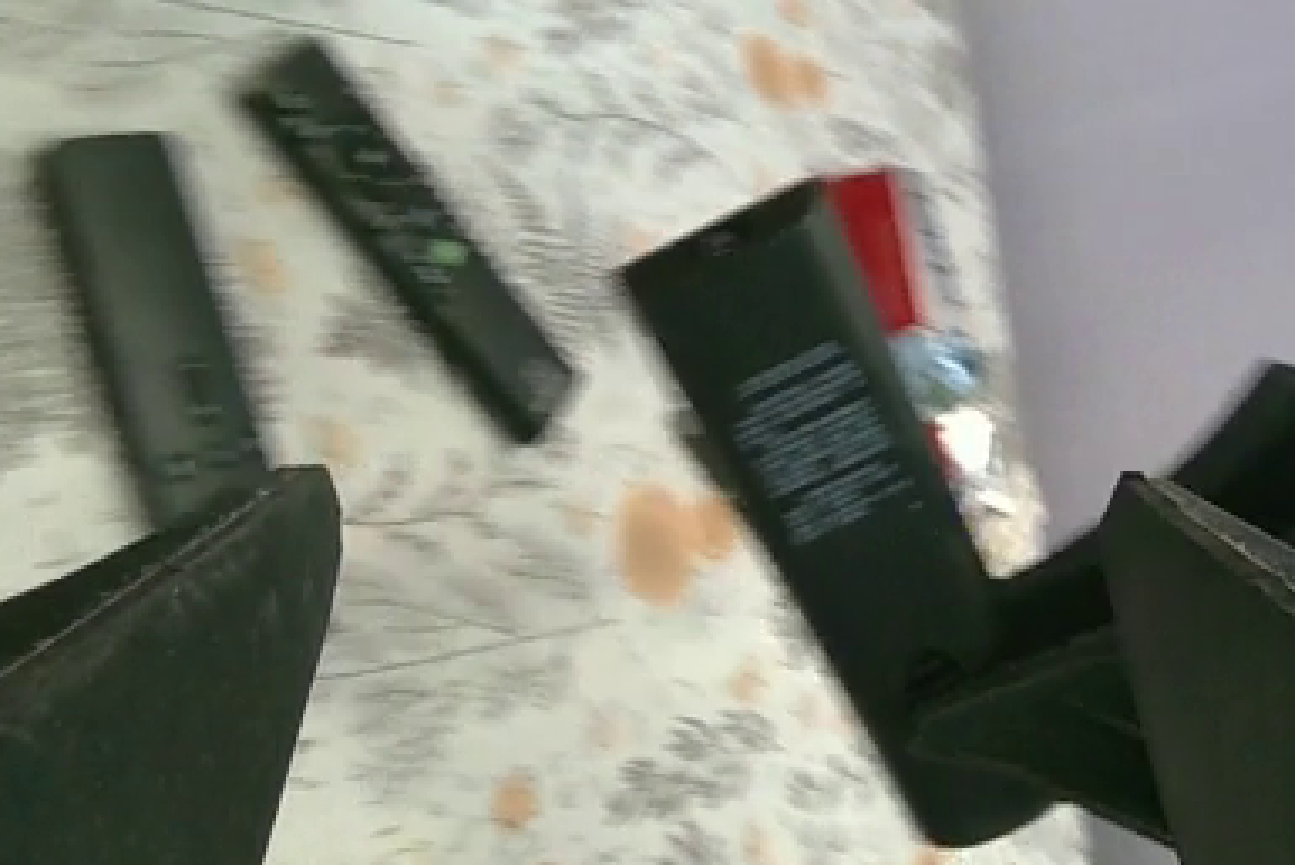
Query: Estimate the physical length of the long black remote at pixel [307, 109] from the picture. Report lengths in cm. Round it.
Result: 15 cm.
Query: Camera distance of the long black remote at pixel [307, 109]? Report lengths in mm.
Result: Around 405 mm.
